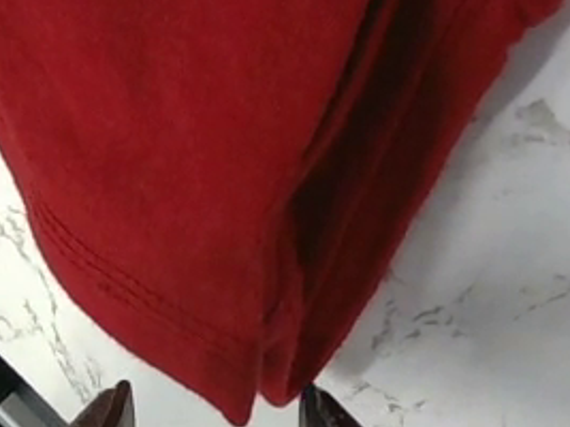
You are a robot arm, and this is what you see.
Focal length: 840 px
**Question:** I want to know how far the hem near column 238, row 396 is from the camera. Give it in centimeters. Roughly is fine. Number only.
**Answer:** 15

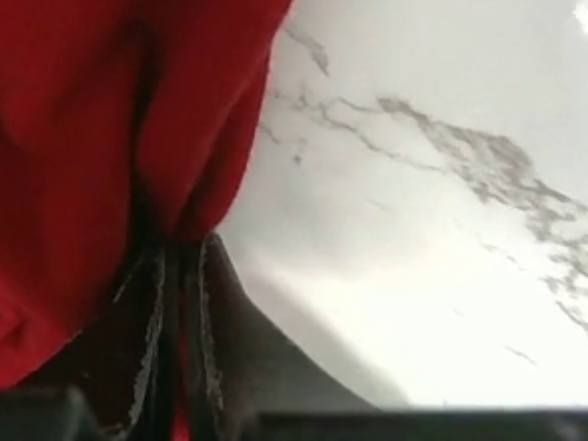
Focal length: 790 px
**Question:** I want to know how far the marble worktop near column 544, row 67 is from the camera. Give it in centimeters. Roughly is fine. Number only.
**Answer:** 10

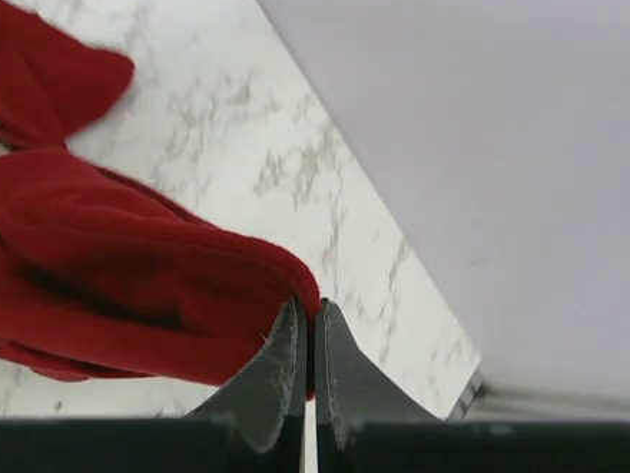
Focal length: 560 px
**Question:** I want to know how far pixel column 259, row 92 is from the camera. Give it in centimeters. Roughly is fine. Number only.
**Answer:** 57

